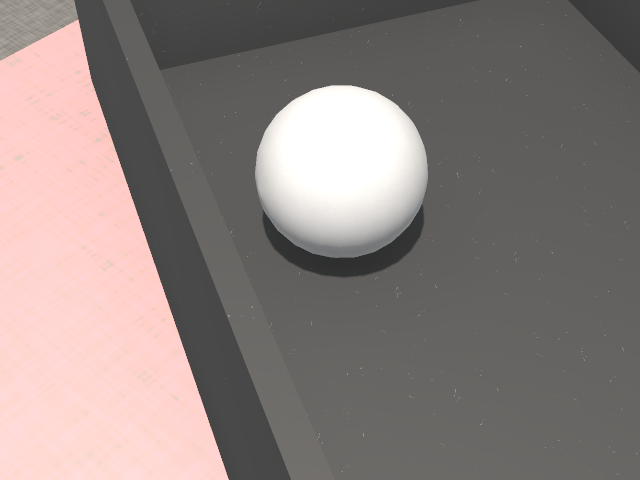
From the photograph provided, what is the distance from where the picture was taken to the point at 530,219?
0.40 meters

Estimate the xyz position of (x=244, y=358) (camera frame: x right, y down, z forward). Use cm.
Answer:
(-1.6, 2.6, 21.1)

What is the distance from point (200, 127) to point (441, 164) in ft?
0.37

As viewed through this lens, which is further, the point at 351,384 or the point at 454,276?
the point at 454,276

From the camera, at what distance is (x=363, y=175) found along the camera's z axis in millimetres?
342

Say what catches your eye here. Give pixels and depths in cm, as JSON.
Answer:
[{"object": "ball", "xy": [341, 171], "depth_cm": 34.2}]

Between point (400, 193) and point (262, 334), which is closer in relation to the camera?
point (262, 334)

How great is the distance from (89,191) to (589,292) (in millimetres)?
214

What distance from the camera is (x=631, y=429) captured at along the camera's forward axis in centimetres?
33.4

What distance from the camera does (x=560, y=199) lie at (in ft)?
1.35

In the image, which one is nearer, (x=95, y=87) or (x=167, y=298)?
(x=167, y=298)

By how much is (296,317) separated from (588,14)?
0.811 ft

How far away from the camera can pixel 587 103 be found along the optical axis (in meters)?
0.46

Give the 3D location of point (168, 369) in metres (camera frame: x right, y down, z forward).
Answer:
(-0.056, 0.048, 0.355)

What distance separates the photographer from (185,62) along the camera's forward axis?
0.48 metres

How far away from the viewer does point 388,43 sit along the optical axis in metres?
0.49

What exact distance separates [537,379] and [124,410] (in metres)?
0.15

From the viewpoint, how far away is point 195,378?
1.135 feet
